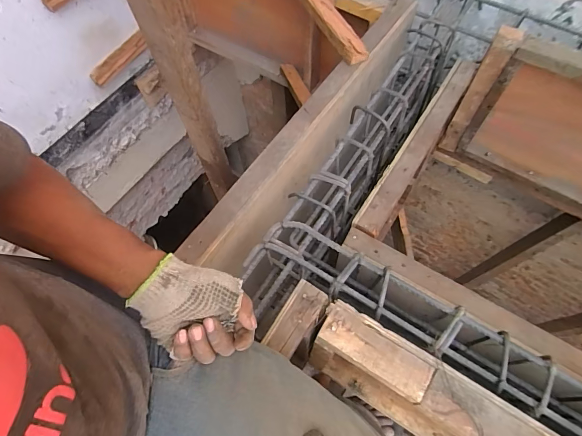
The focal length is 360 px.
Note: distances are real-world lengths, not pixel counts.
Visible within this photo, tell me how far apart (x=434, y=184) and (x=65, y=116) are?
153.8cm

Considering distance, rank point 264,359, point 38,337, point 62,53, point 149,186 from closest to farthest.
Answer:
1. point 38,337
2. point 264,359
3. point 62,53
4. point 149,186

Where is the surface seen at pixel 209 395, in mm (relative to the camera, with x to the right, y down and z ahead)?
(-88, 191, 382)

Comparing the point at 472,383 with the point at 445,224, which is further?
the point at 445,224

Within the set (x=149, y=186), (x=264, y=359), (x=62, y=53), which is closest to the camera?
(x=264, y=359)

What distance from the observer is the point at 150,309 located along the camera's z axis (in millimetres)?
376

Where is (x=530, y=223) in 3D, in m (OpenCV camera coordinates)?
(1.014, 0.022, 1.502)

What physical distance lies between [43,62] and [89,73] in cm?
13.7

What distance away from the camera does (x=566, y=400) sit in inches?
25.11

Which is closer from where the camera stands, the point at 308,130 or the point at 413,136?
the point at 308,130

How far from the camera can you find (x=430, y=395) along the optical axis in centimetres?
48.9

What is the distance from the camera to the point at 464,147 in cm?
109.7

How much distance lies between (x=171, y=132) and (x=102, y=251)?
1.413m

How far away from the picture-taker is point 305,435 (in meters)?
0.402

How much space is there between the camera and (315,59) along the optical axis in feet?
3.802

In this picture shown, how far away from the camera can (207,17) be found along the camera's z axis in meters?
1.401

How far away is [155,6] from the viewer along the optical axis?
0.565m

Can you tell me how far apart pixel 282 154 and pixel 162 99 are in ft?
3.495

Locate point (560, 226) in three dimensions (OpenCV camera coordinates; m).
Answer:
(0.911, 0.028, 1.203)

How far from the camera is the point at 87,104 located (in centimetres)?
123.3

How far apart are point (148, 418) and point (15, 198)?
0.821 ft

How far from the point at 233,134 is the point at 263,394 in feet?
6.270

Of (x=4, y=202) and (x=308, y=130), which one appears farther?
(x=308, y=130)
